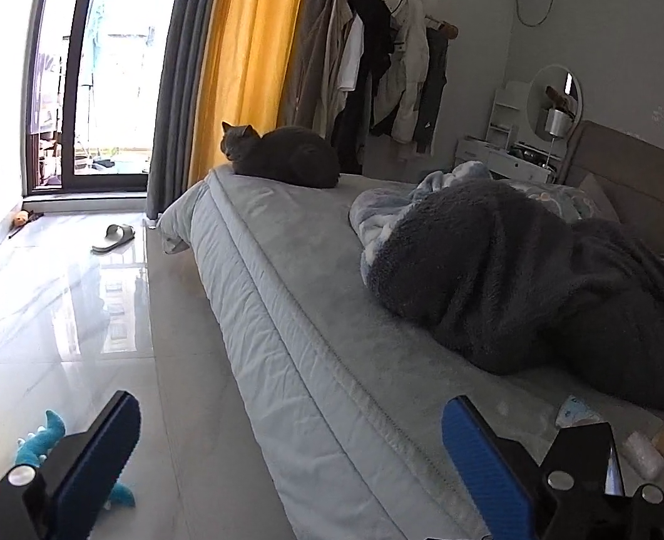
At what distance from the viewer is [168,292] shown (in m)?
1.23

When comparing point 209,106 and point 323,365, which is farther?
point 209,106

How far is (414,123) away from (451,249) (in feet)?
6.10

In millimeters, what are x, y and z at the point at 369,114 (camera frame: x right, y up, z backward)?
(211, 812, -1907)

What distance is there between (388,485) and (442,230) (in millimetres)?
266

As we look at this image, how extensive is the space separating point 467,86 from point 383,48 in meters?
1.00

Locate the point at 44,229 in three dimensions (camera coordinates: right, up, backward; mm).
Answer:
(-1336, 210, -1429)

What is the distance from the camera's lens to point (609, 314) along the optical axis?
15.46 inches

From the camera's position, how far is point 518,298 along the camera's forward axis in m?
0.38

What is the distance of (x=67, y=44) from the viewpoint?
4.650 feet

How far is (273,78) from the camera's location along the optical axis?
173.1cm

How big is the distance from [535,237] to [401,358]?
223 millimetres

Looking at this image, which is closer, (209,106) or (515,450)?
(515,450)

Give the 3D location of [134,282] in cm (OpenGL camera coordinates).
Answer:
(-69.0, -3.8, -122.8)

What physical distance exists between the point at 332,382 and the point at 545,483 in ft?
1.14

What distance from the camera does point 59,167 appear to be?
5.660 ft

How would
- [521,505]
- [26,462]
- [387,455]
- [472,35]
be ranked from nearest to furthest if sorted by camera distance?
1. [521,505]
2. [387,455]
3. [26,462]
4. [472,35]

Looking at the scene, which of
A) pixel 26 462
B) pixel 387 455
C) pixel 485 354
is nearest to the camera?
pixel 387 455

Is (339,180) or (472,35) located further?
(472,35)

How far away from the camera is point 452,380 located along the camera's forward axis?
0.38 metres

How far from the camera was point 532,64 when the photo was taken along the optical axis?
2222mm

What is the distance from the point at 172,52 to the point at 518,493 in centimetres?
185.5

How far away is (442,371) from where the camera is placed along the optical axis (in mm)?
393
